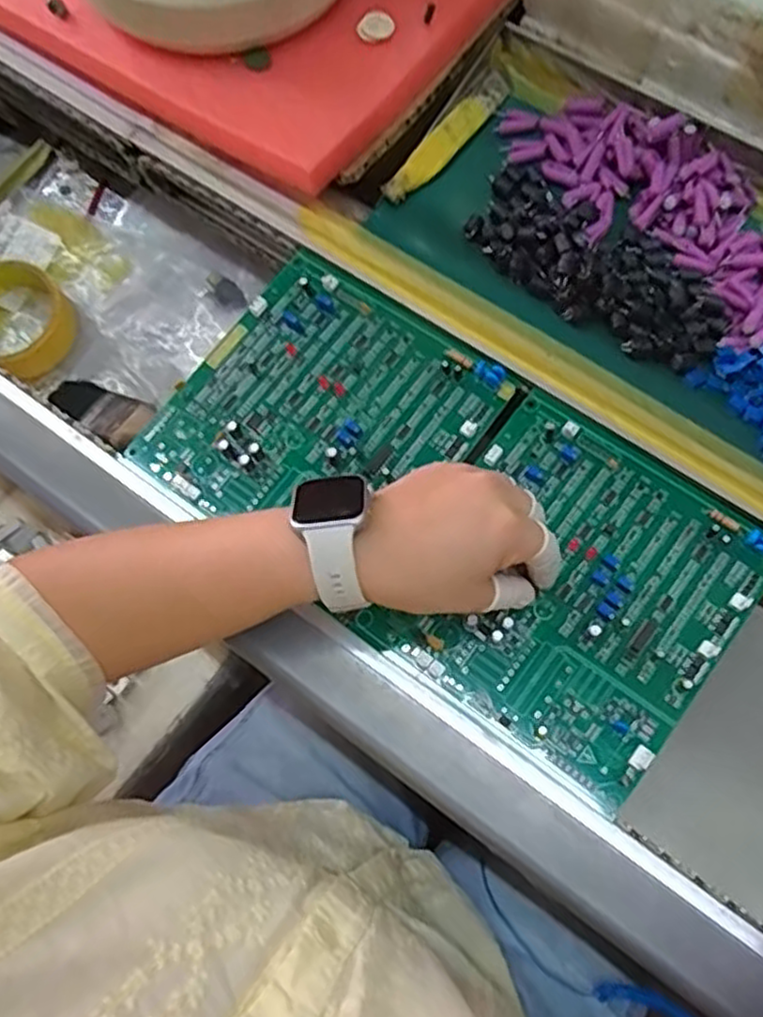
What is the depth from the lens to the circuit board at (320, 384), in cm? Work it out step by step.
Edges: (374, 290), (206, 515)
Physical span across the line of sight: about 17.8 cm
Apparent span = sqrt((374 - 206)^2 + (515 - 290)^2) = 281 px
Focal length: about 720 px
Distance = focal length * physical span / apparent span = 720 * 17.8 / 281 = 45.6 cm
